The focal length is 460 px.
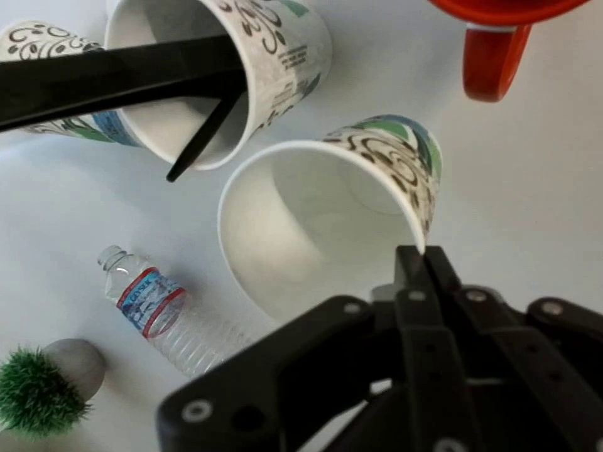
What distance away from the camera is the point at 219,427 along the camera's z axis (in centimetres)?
8.3

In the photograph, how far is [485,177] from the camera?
28.4cm

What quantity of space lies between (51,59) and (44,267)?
19.29 inches

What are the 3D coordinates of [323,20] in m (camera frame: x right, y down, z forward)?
(0.014, -0.130, 0.291)

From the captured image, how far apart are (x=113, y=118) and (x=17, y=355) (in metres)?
0.412

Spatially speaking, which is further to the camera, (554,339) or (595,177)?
(595,177)

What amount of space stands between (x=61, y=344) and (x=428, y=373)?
2.043 ft

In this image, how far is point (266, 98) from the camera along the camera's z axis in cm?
22.6

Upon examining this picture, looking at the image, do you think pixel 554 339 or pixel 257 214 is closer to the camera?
pixel 554 339

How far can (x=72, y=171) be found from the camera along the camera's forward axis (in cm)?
49.2

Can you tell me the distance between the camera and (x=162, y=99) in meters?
0.251

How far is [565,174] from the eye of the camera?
0.260 meters

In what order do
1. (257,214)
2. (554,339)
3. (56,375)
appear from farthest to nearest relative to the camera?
1. (56,375)
2. (257,214)
3. (554,339)

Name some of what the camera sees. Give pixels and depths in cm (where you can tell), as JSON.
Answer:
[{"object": "small potted plant", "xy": [36, 392], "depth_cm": 55.5}, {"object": "clear plastic water bottle", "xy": [152, 307]}, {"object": "similar swirl-printed cup", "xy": [287, 50], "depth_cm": 23.6}, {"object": "patterned paper cup", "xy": [332, 211]}]

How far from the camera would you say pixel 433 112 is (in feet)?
0.929

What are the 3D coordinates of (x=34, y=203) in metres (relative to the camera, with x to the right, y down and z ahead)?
(-0.304, -0.026, 0.553)

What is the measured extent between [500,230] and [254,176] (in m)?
0.183

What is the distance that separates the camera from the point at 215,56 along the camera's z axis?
23.4 cm
